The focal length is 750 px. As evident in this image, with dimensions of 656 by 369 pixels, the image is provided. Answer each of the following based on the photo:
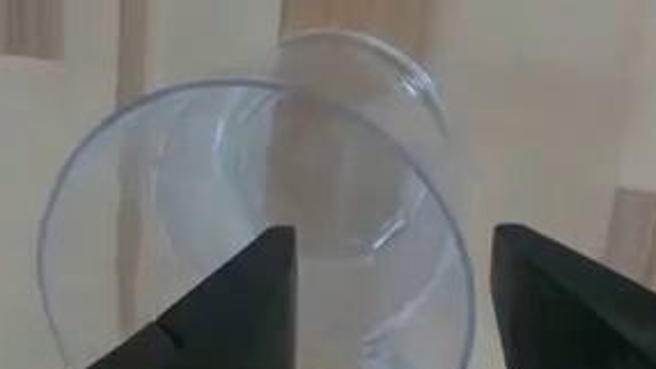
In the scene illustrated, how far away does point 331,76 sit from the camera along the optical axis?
0.190m

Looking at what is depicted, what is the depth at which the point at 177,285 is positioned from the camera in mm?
217

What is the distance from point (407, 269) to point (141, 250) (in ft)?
0.249

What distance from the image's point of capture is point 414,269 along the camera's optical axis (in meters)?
0.203

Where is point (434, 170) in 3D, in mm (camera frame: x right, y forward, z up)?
(28, 194, 4)

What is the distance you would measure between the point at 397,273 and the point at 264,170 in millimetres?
45

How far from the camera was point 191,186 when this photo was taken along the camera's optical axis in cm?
20.6

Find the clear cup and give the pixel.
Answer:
(317, 177)

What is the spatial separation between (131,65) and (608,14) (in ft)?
0.401

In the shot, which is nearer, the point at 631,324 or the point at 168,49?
the point at 631,324

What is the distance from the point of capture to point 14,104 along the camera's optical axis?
0.680ft

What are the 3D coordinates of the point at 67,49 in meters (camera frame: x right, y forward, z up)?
(-0.071, 0.199, 0.037)

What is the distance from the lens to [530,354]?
0.093 meters

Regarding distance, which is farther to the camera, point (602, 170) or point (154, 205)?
point (154, 205)

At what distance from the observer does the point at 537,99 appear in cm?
18.4

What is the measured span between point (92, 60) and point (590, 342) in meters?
0.160

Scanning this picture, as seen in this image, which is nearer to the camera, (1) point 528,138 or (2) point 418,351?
(1) point 528,138

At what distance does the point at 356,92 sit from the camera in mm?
190
